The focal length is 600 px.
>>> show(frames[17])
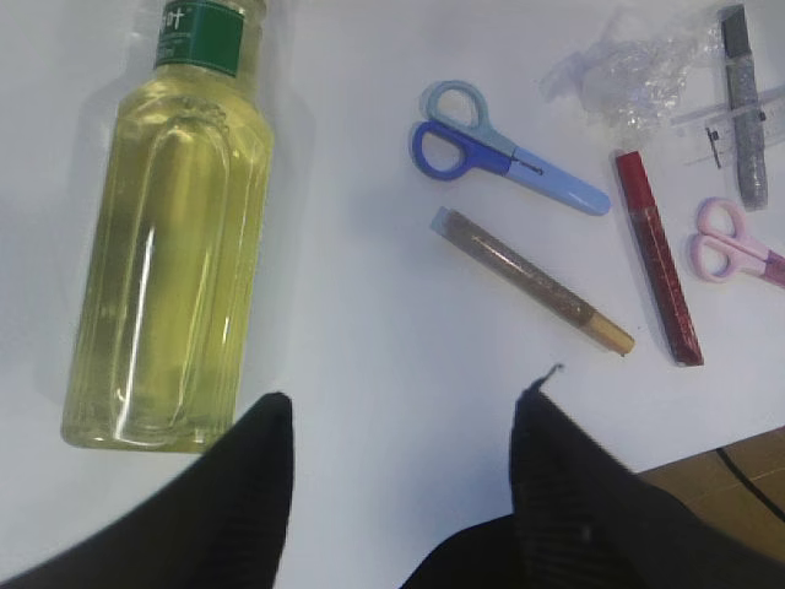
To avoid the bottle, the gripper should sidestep right.
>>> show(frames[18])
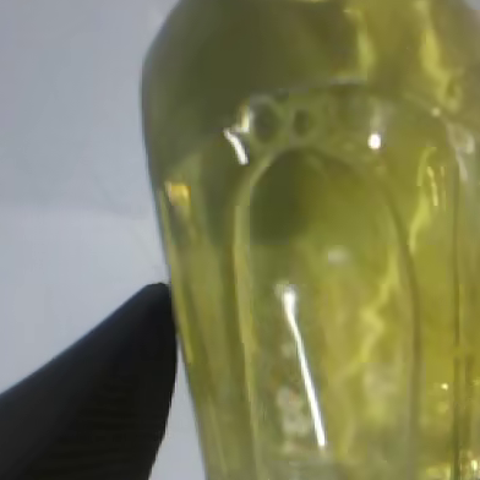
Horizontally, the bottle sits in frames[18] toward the right.
